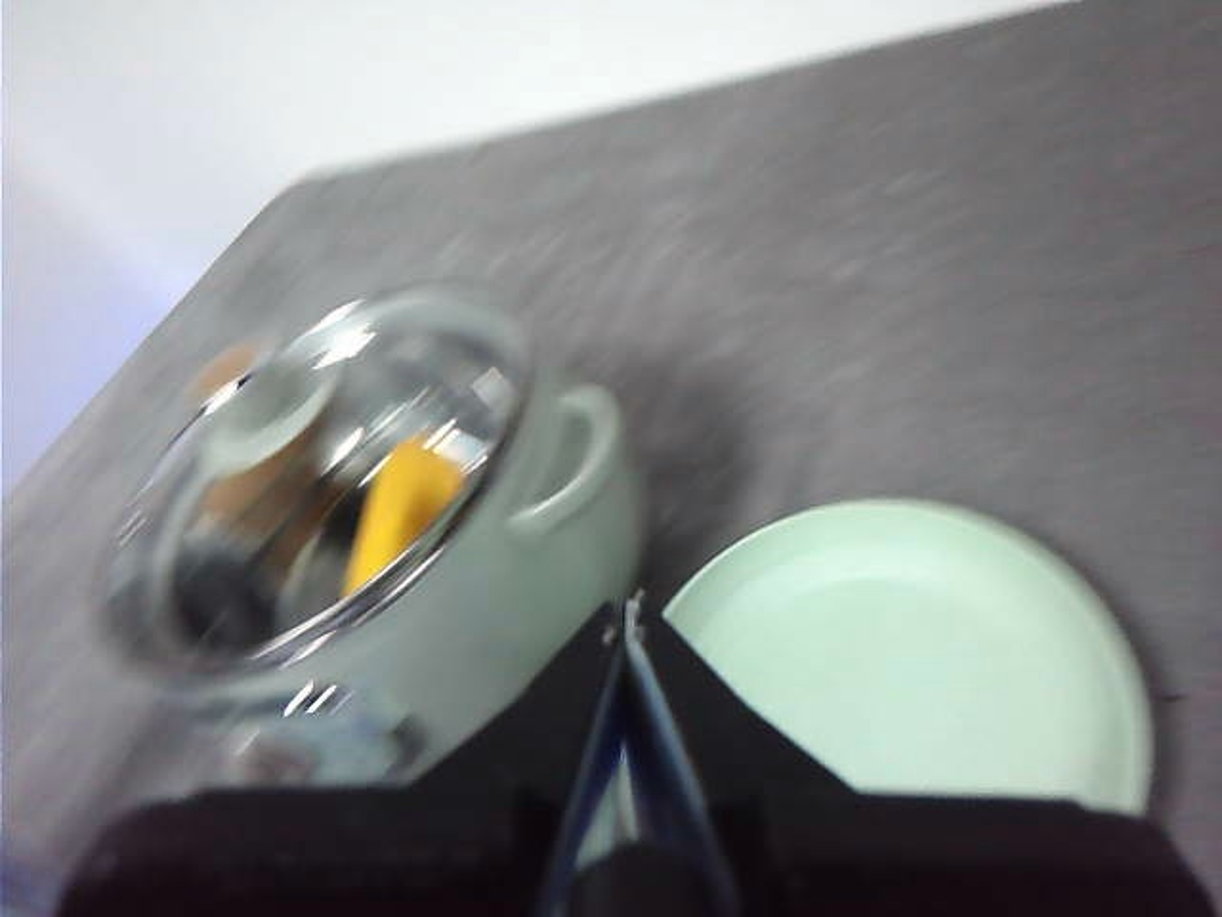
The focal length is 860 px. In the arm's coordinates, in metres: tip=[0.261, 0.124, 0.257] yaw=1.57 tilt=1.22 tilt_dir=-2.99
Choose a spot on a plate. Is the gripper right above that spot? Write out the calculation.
Plate: at (909, 639)
Spot straight below the gripper: below the picture
Gap right in the picture ≈ 0.039 m
Gap up in the picture ≈ 0.137 m
Picture right, in the arm's axes = (cos(yaw), sin(yaw)) = (cos(1.57), sin(1.57)) = (0.001, 1.000)
Picture up, in the arm's axes = (-sin(yaw), cos(yaw)) = (-1.000, 0.001)
Move = gap right × picture right + gap up × picture up = 0.039 × (0.001, 1.000) + 0.137 × (-1.000, 0.001) = (-0.137, 0.039) m
Target = tip + move = (0.261, 0.124) + (-0.137, 0.039) = (0.124, 0.163) m
Distance to move = √((-0.137)² + 0.039²) = 0.142 m
Lined up (within 0.02 m)? 0.142 ≥ 0.02, so no
